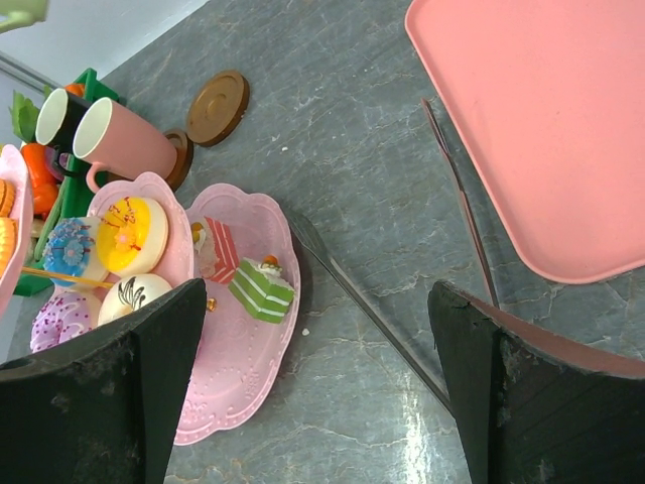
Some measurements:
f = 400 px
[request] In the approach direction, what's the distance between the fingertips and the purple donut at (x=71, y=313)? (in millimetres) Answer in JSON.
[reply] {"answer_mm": 79}
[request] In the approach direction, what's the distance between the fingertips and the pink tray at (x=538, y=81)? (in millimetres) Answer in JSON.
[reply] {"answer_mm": 199}
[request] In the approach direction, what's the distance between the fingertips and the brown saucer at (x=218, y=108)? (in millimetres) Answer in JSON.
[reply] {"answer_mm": 390}
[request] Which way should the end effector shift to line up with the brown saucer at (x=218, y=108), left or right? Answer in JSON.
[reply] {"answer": "left"}
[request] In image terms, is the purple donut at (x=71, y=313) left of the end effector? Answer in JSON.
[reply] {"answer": true}
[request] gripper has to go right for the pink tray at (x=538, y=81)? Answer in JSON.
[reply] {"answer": true}
